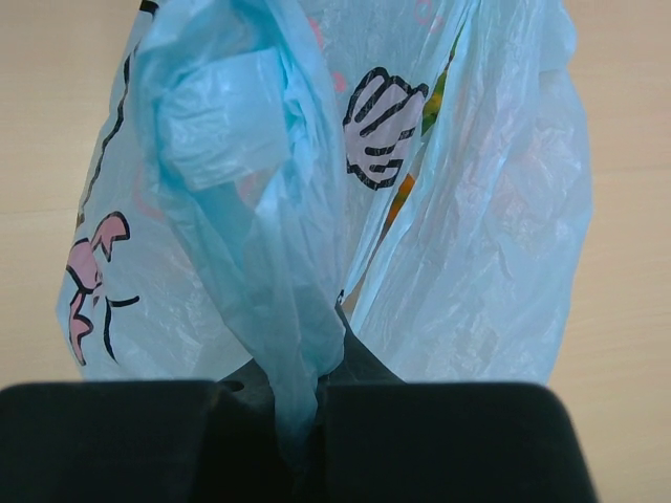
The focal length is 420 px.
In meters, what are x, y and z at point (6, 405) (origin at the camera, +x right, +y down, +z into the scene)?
(-0.027, 0.012, 0.033)

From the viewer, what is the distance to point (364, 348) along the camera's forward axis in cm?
9.8

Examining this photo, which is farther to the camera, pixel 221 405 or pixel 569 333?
pixel 569 333

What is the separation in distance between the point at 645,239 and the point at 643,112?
10.7 cm

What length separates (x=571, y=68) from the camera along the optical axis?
332 millimetres

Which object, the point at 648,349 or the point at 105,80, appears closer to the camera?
the point at 105,80

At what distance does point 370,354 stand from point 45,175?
26.1 centimetres

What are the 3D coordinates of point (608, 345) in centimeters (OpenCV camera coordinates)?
(20.4, 6.8, 30.8)

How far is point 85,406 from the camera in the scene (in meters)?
0.03

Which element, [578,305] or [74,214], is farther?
[578,305]

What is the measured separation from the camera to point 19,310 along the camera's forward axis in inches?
9.65

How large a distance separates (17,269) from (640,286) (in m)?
0.44

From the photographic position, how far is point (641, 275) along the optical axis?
1.051 ft

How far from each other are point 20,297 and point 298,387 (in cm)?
25.1

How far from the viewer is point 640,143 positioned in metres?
0.34

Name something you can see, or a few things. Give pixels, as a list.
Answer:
- bunched handle (299, 346)

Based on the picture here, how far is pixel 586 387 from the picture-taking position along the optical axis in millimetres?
301

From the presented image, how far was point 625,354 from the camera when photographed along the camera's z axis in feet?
1.02
